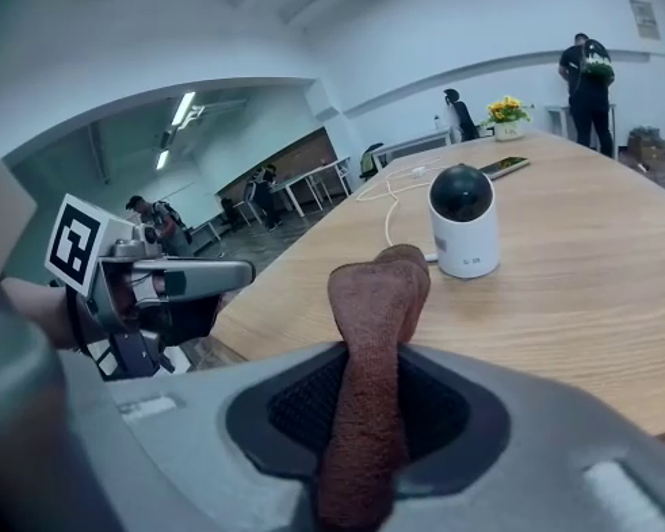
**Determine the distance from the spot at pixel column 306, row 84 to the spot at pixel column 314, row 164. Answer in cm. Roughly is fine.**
153

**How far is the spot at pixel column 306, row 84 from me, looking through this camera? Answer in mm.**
2539

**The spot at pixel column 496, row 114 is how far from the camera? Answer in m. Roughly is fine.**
0.50

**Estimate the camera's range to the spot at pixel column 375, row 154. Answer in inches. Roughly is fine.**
89

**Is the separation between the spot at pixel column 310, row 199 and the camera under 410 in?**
Yes

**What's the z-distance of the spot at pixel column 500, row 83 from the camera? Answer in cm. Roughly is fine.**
142

